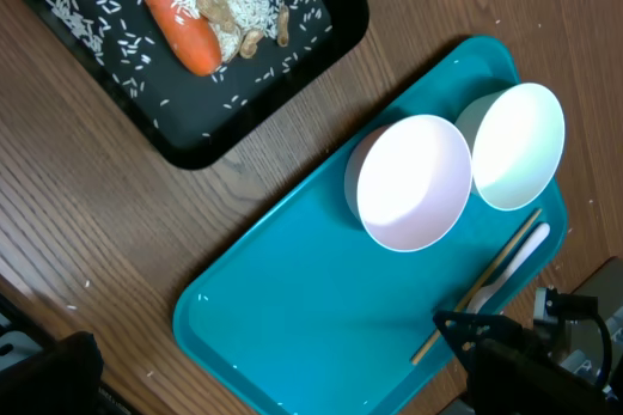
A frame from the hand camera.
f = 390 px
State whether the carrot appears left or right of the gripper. Left
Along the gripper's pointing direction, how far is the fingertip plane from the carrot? 8.4 in
